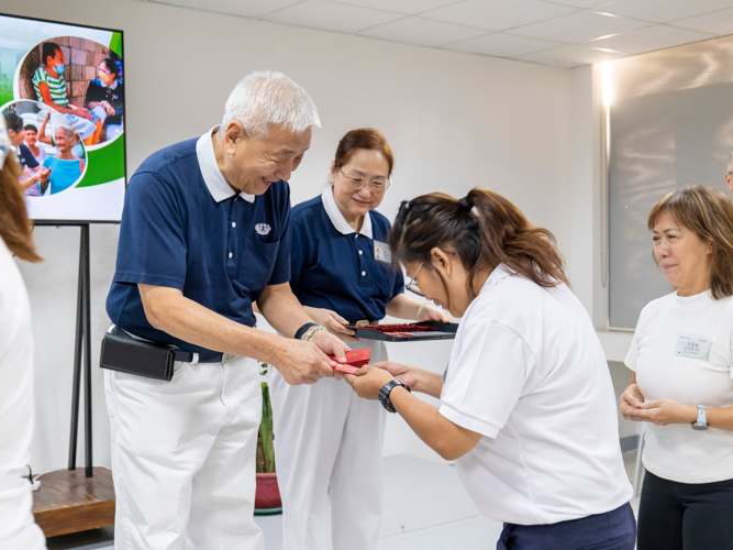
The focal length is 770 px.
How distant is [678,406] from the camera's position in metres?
1.88

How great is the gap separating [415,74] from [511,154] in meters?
1.04

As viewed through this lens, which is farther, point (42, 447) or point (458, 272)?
point (42, 447)

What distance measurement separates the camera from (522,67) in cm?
570

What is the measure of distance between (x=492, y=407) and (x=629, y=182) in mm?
4784

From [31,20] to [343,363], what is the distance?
230cm

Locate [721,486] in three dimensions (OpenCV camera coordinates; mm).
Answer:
(854, 509, 1845)

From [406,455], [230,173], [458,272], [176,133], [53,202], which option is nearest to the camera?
[458,272]

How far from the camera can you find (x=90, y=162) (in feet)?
11.4

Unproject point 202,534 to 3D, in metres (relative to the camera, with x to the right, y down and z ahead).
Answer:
(-0.42, 0.66, 1.96)

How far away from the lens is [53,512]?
3.18 meters

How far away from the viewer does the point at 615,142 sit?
588cm

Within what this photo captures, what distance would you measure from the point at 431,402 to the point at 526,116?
2.27 m

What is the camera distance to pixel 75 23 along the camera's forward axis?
3614 millimetres

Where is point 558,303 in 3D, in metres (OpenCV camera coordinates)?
(0.38, 0.06, 1.53)

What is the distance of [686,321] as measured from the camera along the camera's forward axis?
6.51 ft

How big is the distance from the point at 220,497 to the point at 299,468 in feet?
2.17

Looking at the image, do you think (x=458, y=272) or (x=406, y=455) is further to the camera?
(x=406, y=455)

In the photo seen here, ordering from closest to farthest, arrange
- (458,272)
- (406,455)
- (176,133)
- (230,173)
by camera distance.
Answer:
1. (458,272)
2. (230,173)
3. (176,133)
4. (406,455)

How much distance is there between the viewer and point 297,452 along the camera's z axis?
257cm

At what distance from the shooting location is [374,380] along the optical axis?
1.72 metres

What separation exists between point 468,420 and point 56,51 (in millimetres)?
2756

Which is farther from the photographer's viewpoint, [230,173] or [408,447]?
[408,447]
